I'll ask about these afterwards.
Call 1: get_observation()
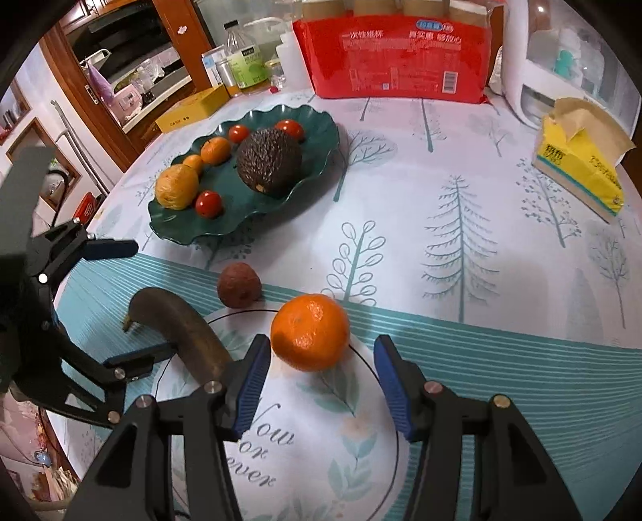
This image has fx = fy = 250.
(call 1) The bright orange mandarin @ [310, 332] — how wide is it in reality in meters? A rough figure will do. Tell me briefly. Best guess: 0.04 meters.
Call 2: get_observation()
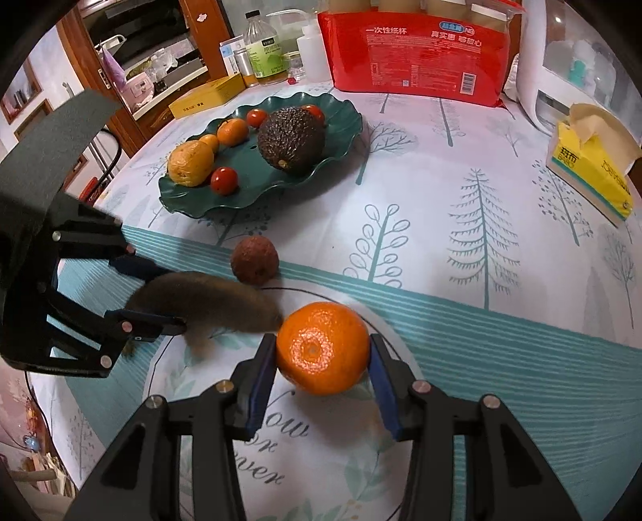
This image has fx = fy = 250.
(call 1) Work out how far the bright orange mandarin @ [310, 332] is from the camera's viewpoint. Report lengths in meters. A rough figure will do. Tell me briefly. 0.12 meters.
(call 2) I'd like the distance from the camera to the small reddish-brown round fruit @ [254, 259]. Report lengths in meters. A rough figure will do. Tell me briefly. Estimated at 0.15 meters.
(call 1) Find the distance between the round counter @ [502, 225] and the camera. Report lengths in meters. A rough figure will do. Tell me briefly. Roughly 0.16 meters.
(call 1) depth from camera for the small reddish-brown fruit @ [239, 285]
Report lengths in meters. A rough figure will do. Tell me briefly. 0.16 meters, roughly.
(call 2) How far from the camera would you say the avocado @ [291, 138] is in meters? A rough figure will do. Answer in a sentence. Its depth is about 0.17 meters.
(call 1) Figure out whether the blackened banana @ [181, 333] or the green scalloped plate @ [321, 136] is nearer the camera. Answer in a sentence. That would be the blackened banana.
